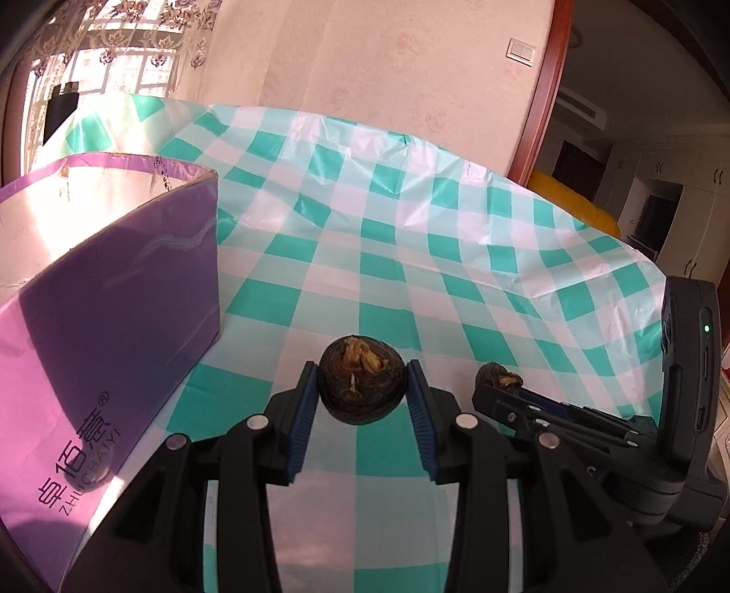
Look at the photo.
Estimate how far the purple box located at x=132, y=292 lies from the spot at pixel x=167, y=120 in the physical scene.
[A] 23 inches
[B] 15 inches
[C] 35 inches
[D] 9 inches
B
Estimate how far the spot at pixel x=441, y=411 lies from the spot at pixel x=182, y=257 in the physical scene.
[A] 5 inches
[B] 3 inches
A
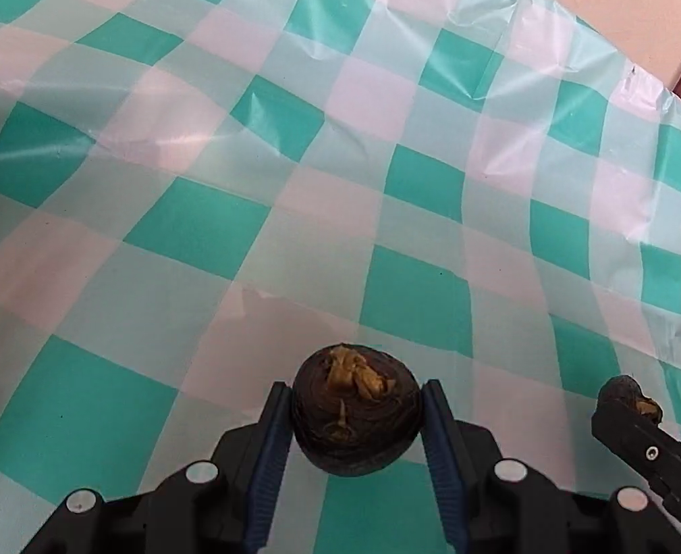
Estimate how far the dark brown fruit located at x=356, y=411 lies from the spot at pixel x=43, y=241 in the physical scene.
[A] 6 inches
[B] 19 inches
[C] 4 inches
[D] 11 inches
A
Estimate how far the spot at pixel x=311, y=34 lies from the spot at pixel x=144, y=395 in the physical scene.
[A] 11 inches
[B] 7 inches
A
